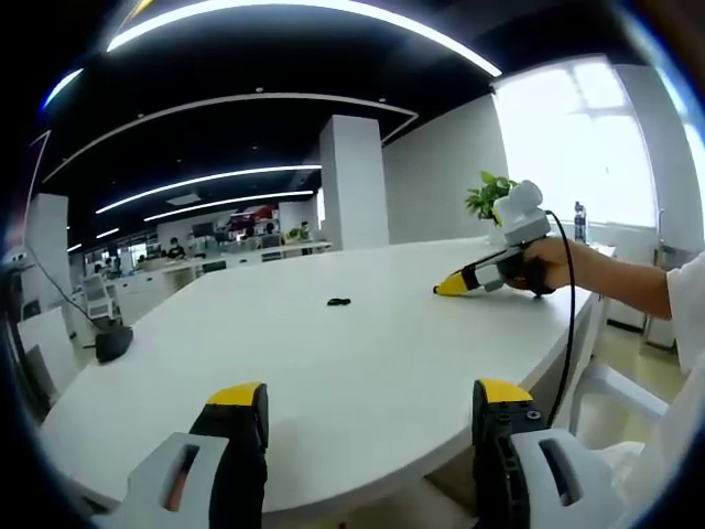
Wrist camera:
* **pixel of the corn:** Can't see any corn
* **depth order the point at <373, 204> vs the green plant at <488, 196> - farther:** point at <373, 204>
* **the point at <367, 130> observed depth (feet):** 9.6
